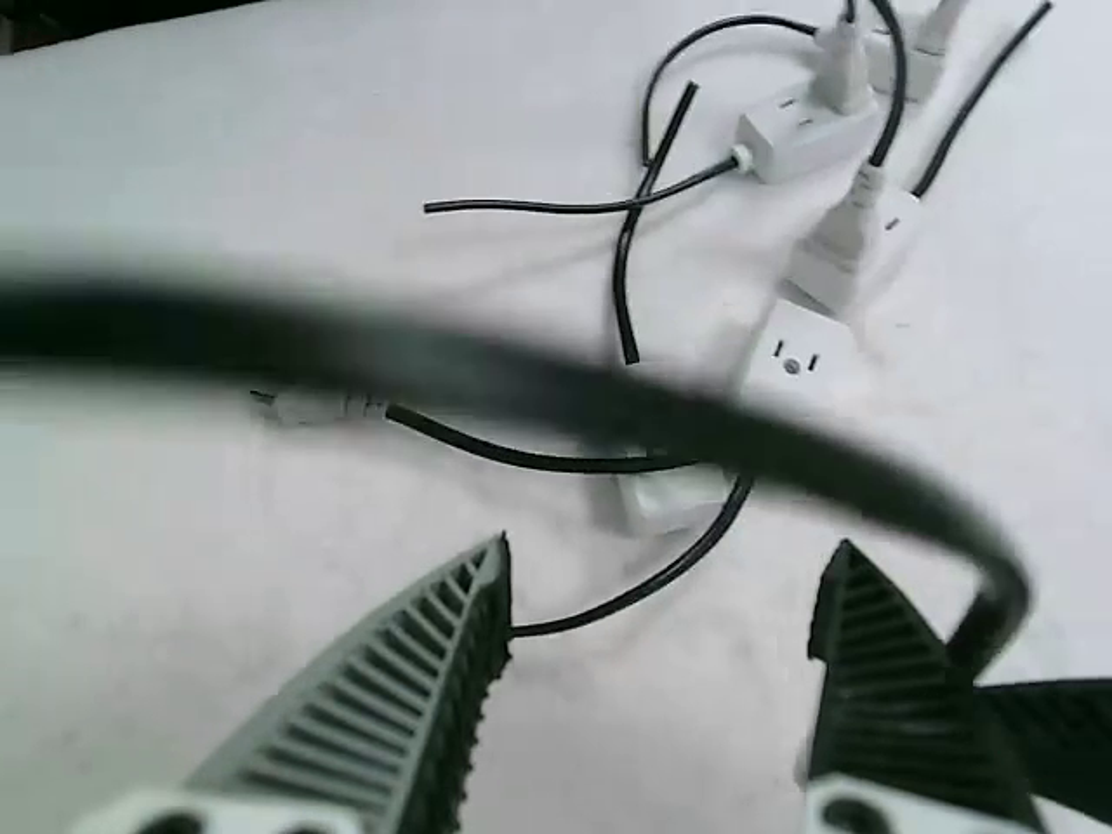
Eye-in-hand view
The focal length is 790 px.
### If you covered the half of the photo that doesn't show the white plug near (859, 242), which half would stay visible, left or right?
right

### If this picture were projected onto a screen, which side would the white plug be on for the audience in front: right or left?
right

